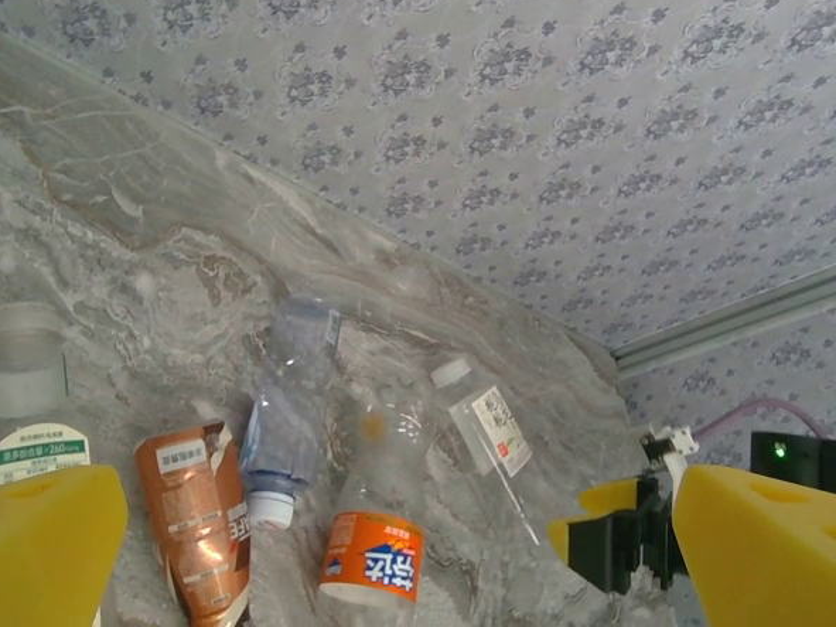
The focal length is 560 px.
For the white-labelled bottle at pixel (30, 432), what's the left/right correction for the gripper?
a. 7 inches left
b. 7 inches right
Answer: a.
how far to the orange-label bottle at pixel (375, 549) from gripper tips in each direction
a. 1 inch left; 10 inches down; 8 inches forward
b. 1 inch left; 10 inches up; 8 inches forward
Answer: a.
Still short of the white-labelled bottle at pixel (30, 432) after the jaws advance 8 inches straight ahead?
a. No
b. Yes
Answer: a.
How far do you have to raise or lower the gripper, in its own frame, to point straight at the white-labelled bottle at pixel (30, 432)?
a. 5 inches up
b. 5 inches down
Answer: b.
